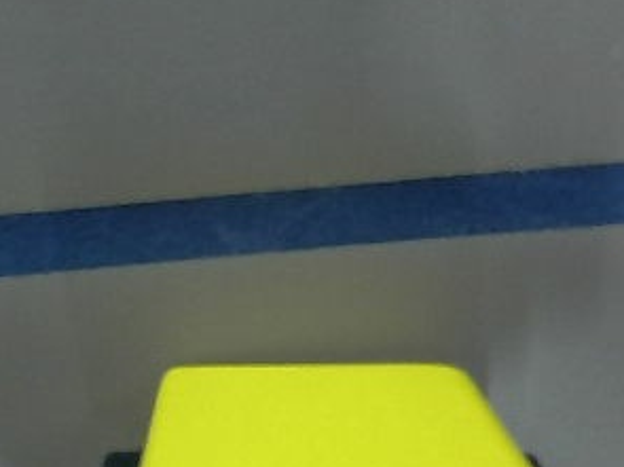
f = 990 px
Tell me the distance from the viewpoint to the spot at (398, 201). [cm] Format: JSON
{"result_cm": 16.2}

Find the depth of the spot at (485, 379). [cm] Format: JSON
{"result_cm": 17.3}

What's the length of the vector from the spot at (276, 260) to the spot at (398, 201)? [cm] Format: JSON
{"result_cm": 2.2}

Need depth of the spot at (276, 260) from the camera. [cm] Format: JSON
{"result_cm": 16.2}

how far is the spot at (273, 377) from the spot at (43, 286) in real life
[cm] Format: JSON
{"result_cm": 4.0}

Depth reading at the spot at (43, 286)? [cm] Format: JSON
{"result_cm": 15.6}

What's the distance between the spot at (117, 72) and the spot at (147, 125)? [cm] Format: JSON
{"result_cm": 0.9}

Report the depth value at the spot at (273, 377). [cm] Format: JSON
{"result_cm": 15.8}

